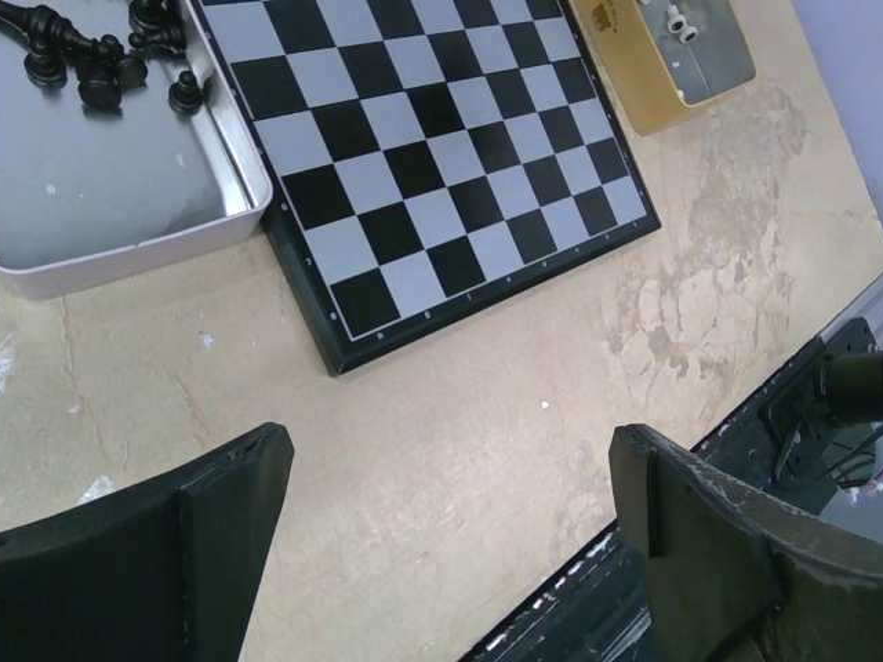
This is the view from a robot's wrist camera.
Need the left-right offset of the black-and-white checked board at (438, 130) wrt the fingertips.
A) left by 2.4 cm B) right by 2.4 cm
A
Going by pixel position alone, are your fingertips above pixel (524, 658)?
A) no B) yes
B
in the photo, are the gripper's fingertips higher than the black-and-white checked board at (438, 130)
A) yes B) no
B
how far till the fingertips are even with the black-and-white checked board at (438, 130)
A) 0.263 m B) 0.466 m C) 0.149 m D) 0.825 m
A
